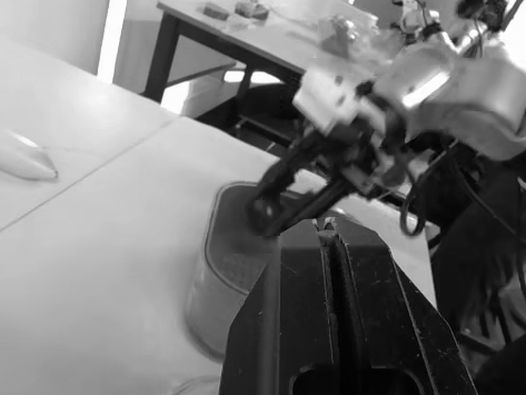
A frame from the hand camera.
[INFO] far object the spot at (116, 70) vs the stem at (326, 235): The spot at (116, 70).
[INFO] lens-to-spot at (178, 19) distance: 1140 millimeters.
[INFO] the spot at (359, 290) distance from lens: 66 millimeters.
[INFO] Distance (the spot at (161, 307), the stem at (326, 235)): 276 millimeters.
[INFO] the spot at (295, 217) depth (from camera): 337 millimeters.
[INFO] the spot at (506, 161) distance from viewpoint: 331 millimeters.
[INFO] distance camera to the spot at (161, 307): 333 millimeters.
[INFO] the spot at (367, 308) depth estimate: 63 millimeters.
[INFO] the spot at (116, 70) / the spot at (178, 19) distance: 229 millimeters.
